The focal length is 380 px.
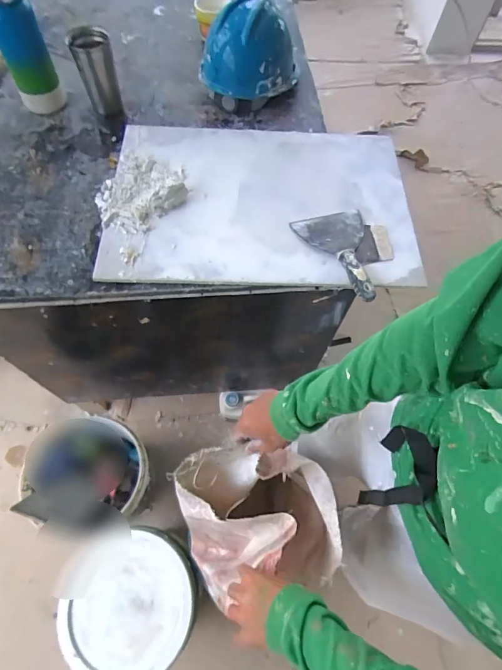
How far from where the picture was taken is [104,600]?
0.859 m

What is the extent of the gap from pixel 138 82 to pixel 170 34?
22.7 centimetres

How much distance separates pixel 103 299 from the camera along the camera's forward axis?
67.4 centimetres

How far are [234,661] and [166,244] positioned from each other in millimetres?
1144

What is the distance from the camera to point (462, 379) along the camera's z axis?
16.67 inches

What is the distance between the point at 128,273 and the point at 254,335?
1.033ft

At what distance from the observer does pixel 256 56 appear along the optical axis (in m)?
0.798

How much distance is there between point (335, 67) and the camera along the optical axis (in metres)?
2.317

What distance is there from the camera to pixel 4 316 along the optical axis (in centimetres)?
69.0

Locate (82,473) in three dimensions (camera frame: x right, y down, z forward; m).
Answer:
(-0.478, 0.394, 1.084)

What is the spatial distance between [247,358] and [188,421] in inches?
19.41

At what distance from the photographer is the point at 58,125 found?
843 millimetres

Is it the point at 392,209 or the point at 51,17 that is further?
the point at 51,17

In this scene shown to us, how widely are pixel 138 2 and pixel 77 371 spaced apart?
3.496 feet

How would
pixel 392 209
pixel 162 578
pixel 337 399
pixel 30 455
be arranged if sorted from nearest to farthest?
pixel 337 399
pixel 392 209
pixel 162 578
pixel 30 455

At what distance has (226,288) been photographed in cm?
68.6

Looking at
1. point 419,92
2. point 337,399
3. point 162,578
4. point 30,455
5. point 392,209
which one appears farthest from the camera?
point 419,92

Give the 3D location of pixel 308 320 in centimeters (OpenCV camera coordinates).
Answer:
(12.2, -3.0, 81.6)

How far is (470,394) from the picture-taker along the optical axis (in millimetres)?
351

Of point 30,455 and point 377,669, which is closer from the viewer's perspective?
point 377,669

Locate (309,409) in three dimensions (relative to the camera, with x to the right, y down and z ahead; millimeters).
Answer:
(76, 96, 493)

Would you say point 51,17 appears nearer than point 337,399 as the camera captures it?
No

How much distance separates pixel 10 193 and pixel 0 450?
0.936 metres
